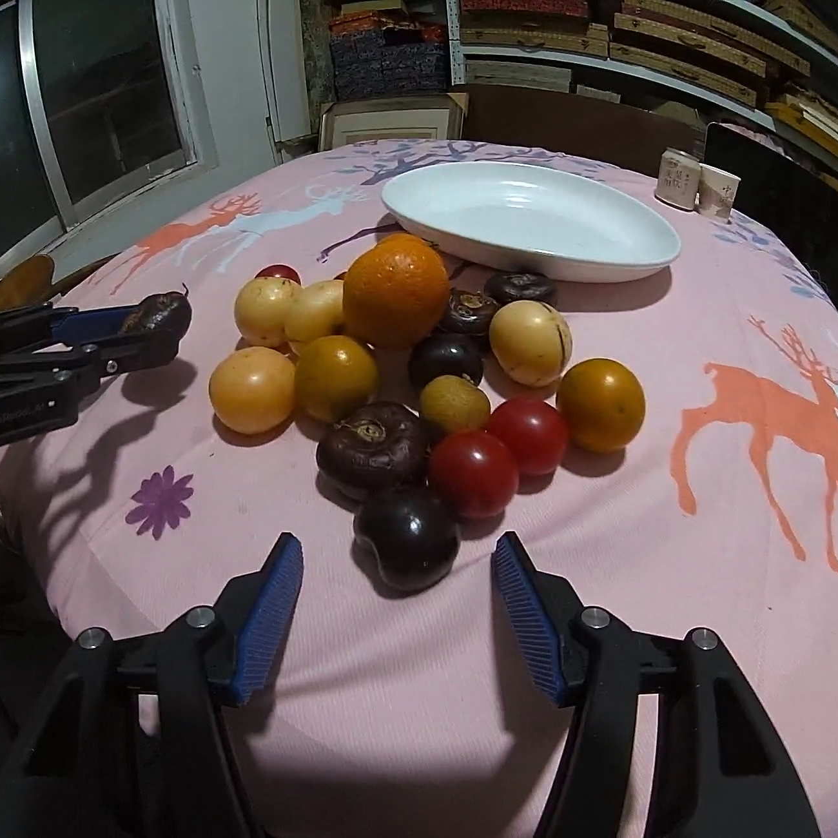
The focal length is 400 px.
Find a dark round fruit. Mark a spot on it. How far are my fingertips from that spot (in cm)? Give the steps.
Where the fingertips would meet: at (403, 549), depth ≈ 12.9 cm
Dark round fruit: at (405, 539), depth ≈ 11.0 cm
Ahead = object depth − fingertip depth = 11.0 − 12.9 = -1.9 cm
Right of the fingertips ≈ 0.0 cm
Down from the fingertips ≈ -0.8 cm
Total distance = √(ahead² + right² + down²) = √((-1.9)² + 0.0² + (-0.8)²) = 2.1 cm
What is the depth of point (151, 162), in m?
0.961
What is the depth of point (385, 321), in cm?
14.9
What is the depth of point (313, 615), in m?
0.116
